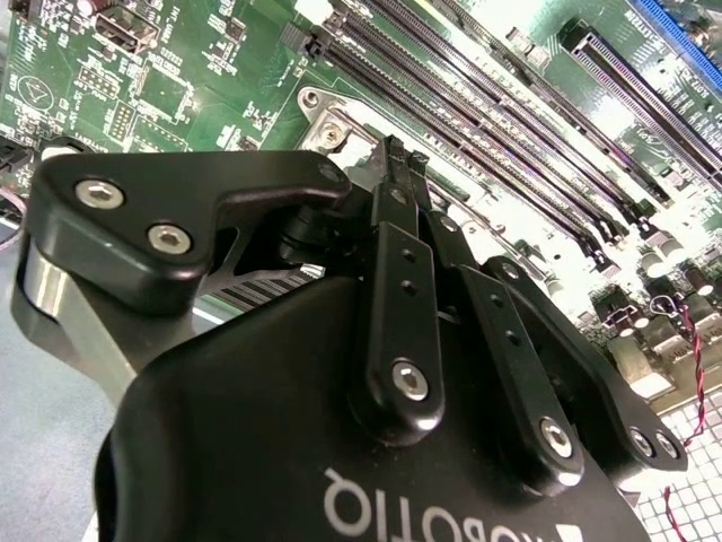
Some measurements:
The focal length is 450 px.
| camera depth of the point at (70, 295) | 7.4 centimeters |
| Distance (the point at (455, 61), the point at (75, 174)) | 12.0 centimeters |
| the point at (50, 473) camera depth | 28.6 centimeters |
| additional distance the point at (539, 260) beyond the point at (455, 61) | 4.8 centimeters |
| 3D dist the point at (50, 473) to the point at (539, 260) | 32.3 centimeters |
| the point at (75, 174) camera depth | 7.5 centimeters |
